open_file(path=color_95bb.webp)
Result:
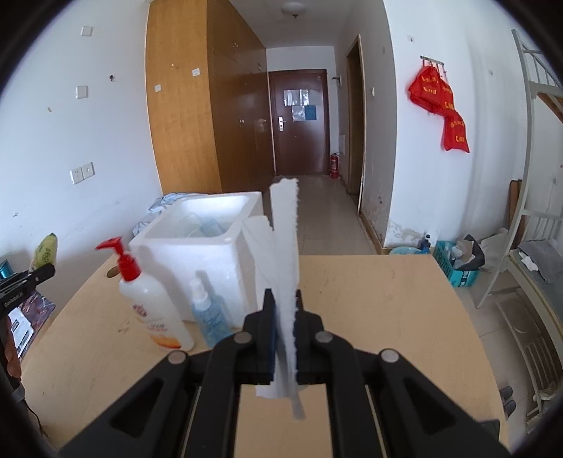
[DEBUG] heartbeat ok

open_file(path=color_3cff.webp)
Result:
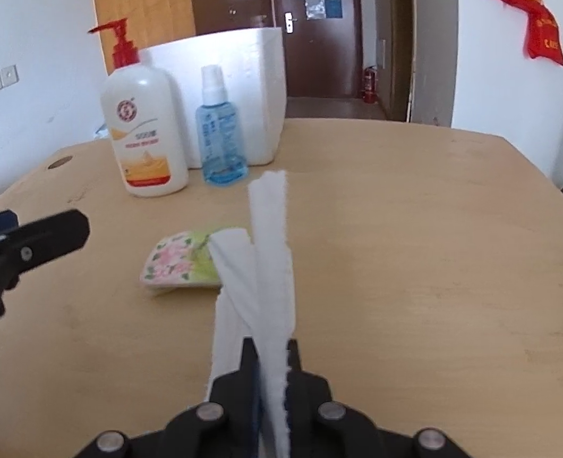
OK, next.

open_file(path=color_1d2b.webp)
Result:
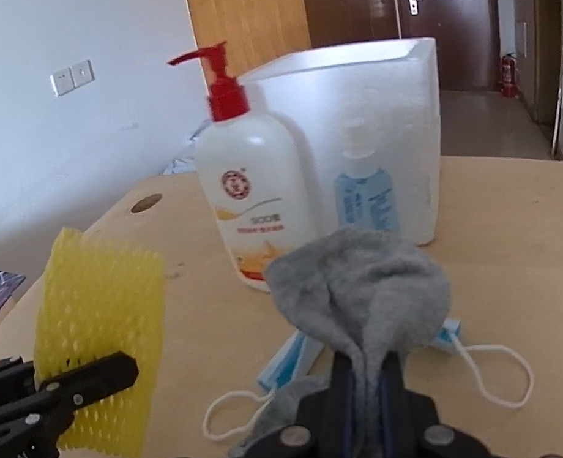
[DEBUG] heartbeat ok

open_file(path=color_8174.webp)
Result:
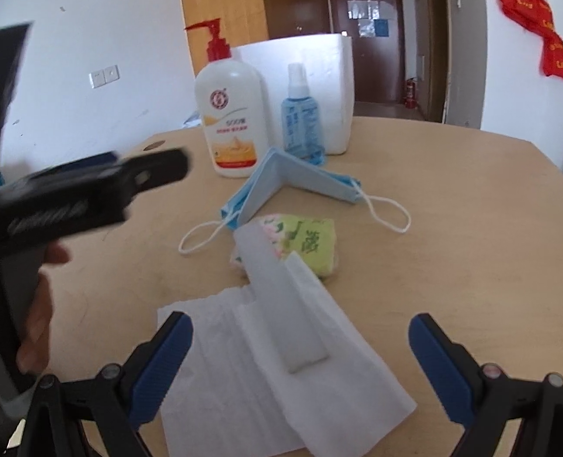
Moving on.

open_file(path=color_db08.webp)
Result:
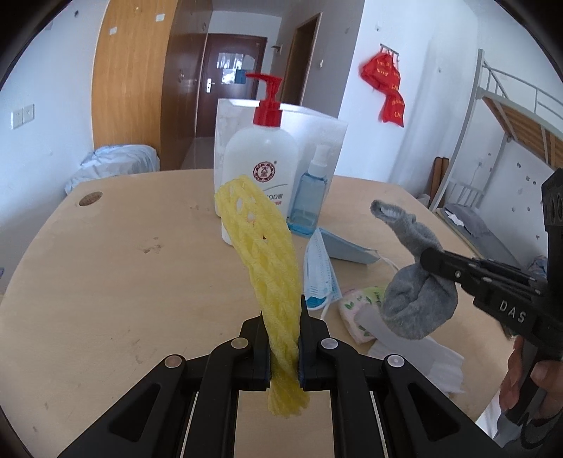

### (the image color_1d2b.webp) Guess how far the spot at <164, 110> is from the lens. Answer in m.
1.571

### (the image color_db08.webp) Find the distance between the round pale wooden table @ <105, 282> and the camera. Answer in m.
0.184

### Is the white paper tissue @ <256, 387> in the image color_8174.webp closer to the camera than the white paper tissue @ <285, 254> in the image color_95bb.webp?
No

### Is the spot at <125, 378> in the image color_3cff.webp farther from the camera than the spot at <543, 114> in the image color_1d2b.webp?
No

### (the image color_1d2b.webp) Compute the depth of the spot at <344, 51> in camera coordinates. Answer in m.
0.390

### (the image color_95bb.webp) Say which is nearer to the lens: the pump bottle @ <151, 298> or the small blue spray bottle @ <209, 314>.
pump bottle

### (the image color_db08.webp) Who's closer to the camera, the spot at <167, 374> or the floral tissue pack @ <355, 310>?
spot at <167, 374>

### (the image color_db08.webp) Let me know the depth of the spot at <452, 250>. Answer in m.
0.372

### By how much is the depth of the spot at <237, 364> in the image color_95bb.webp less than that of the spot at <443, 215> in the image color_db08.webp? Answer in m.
1.214

